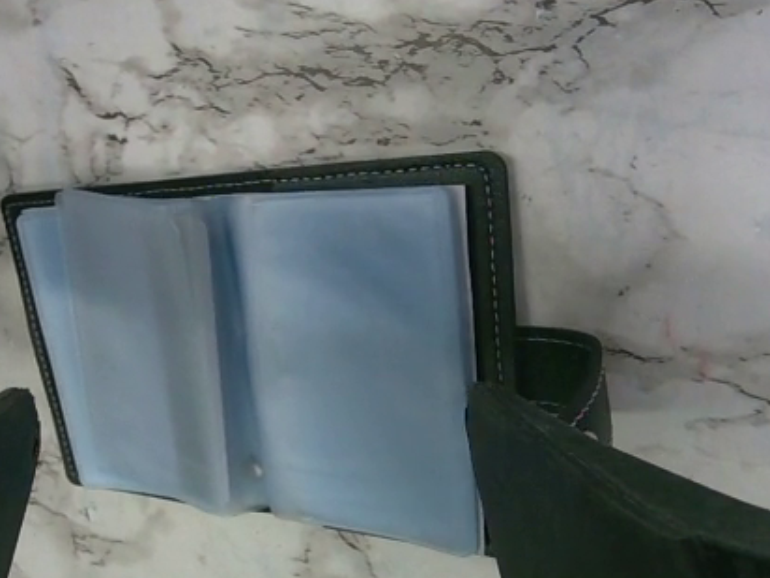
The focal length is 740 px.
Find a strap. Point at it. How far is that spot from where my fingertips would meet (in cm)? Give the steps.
Where the fingertips would meet: at (249, 404), depth ≈ 14.9 cm
Strap: at (559, 363), depth ≈ 16.7 cm
Ahead = object depth - fingertip depth = 16.7 - 14.9 = 1.8 cm
Right of the fingertips ≈ 7.0 cm
Down from the fingertips ≈ -0.7 cm
Total distance = sqrt(ahead^2 + right^2 + down^2) = sqrt(1.8^2 + 7.0^2 + (-0.7)^2) = 7.3 cm
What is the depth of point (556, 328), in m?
0.167
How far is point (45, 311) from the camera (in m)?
0.235
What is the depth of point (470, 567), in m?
0.200
